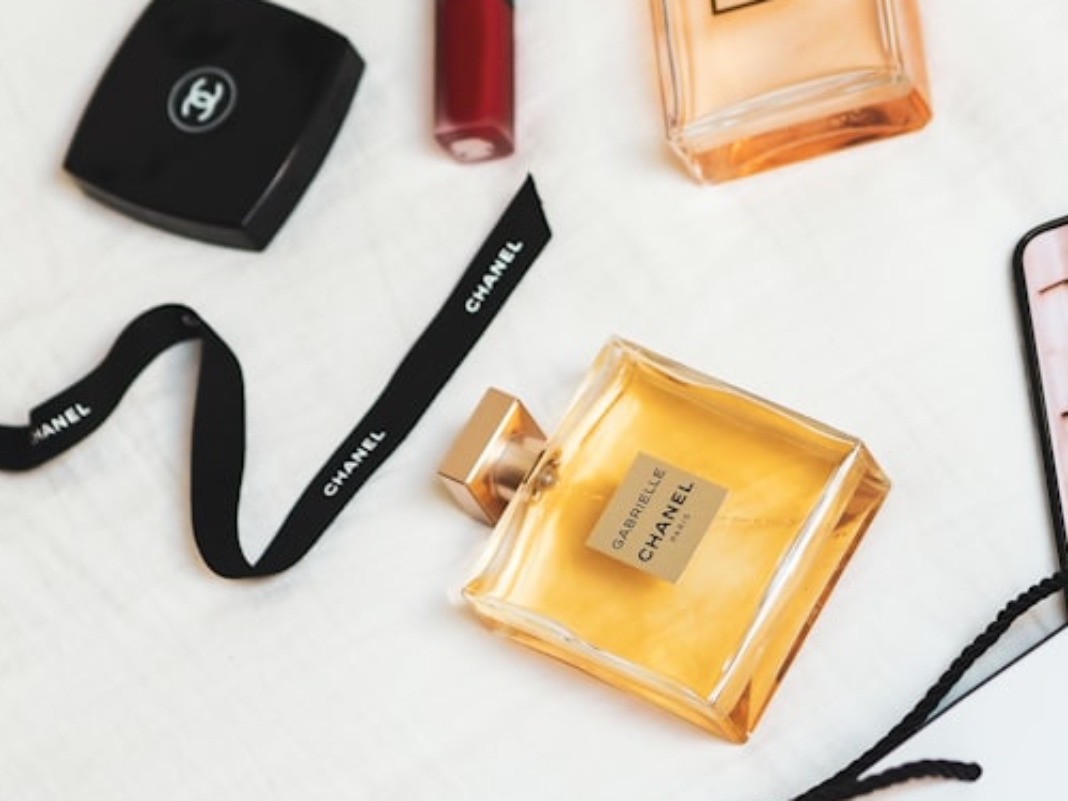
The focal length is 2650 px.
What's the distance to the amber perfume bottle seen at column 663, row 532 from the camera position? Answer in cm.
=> 64.2 cm
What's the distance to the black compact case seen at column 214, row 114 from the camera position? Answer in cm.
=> 71.8 cm
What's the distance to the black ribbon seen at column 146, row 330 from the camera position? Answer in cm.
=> 70.6 cm
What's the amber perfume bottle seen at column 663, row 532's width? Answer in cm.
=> 7.9 cm
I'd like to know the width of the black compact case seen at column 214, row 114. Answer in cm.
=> 6.9 cm
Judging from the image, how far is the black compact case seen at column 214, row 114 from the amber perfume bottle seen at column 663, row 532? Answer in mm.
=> 173 mm
